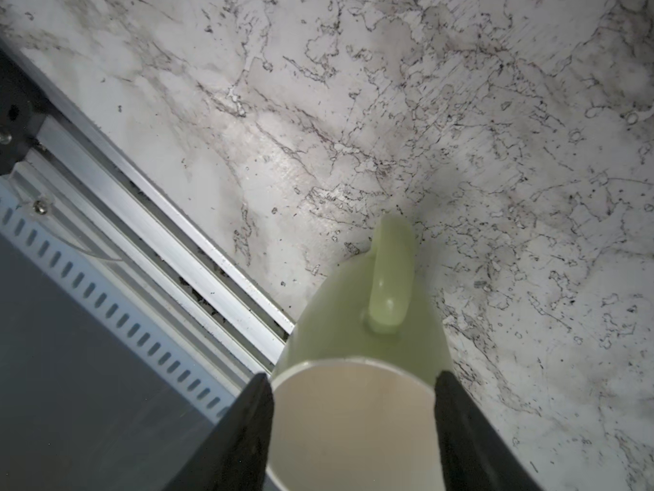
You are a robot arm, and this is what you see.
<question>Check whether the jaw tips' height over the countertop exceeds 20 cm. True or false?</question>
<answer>false</answer>
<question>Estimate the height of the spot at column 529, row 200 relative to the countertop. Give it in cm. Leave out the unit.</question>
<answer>0.0</answer>
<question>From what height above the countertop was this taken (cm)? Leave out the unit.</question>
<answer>19.1</answer>
